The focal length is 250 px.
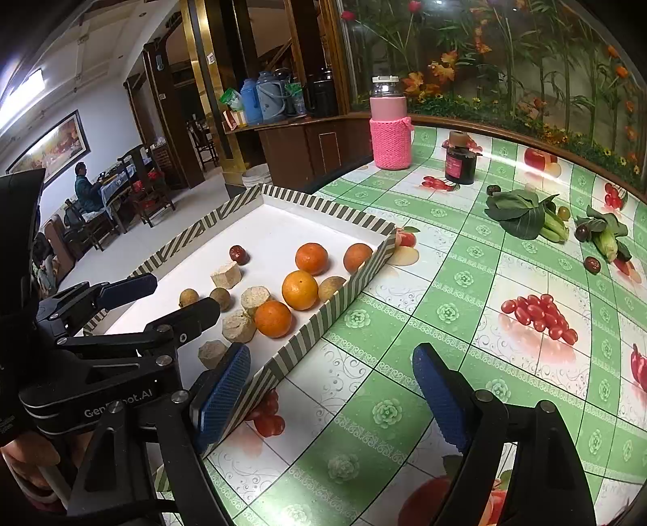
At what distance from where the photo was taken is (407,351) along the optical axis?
0.18 m

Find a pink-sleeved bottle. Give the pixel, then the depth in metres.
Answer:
[390, 129], 0.377 metres

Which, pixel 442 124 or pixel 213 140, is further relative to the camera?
pixel 213 140

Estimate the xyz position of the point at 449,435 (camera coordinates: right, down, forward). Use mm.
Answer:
(42, 55, 68)

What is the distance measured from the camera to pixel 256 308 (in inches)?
8.12

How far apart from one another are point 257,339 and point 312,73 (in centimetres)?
162.7

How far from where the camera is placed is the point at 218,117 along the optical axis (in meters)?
1.63

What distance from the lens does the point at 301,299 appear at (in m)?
0.21

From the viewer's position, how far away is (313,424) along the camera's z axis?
152mm

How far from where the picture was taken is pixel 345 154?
1.40 metres

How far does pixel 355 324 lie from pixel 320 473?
0.12m

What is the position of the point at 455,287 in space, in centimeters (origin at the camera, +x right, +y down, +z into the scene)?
(12.2, 0.9, 22.0)

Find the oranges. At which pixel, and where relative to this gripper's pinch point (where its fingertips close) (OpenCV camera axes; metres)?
[299,289], offset (-0.027, -0.027, 0.078)

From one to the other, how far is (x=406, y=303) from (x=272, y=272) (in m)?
0.14

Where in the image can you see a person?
(87,187)

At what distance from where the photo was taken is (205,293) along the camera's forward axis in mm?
251

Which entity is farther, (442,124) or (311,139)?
(311,139)

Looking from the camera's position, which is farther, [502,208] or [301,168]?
[301,168]

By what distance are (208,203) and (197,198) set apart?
1.452ft

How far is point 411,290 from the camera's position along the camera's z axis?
228 millimetres

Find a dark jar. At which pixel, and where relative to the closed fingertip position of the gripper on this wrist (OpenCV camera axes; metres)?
(461,161), offset (0.222, -0.236, 0.218)
